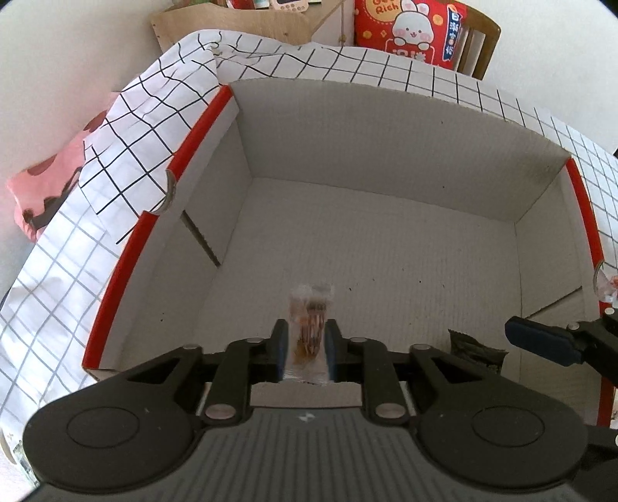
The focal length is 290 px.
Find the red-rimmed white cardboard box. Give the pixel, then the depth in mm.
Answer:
[386,239], 233 mm

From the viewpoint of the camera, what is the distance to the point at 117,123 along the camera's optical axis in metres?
0.301

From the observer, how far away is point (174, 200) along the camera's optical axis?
14.7 cm

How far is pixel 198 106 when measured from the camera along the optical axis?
1.006ft

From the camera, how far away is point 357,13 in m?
0.618

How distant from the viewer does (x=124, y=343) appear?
0.390 feet

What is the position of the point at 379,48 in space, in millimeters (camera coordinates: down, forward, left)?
(-632, 687, -220)

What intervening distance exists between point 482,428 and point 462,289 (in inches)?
7.43

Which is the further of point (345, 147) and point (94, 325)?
point (345, 147)

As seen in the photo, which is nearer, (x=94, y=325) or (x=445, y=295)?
(x=94, y=325)

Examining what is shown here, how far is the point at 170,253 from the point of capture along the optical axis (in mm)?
154

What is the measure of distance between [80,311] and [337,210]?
263 mm

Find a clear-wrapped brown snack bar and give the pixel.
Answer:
(309, 332)

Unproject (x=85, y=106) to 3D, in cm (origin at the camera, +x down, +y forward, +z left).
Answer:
(-26.7, 34.6, 39.0)

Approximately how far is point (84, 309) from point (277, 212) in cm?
21.2

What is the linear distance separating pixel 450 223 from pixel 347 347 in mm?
185

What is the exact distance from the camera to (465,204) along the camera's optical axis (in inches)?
9.11

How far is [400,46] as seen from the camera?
2.172 ft

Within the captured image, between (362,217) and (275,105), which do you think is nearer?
(275,105)
